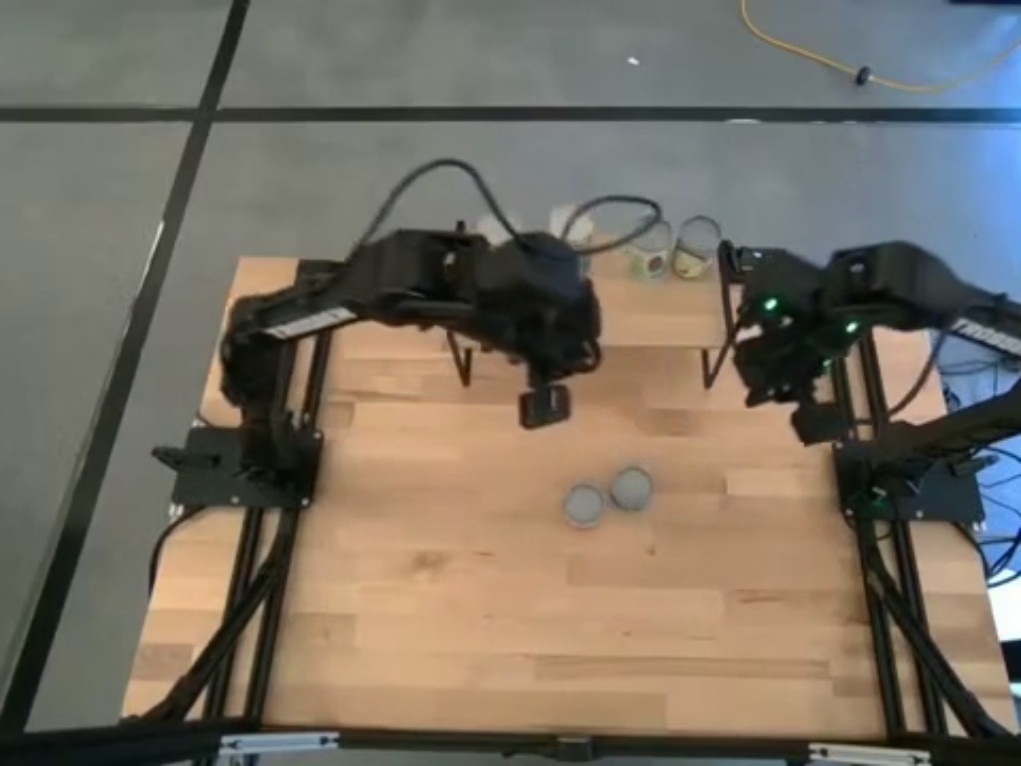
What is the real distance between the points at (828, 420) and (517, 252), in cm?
39.3
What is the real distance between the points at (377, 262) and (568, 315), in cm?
17.9
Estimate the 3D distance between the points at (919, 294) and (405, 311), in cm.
45.0
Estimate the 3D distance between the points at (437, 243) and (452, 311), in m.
0.061
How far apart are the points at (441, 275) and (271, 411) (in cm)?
34.6
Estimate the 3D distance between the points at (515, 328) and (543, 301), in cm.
7.0
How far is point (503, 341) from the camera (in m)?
0.640
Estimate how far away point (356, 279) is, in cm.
57.8
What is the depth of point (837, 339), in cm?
68.7
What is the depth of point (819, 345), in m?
0.700
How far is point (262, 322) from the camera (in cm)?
61.6
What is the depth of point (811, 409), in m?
0.723
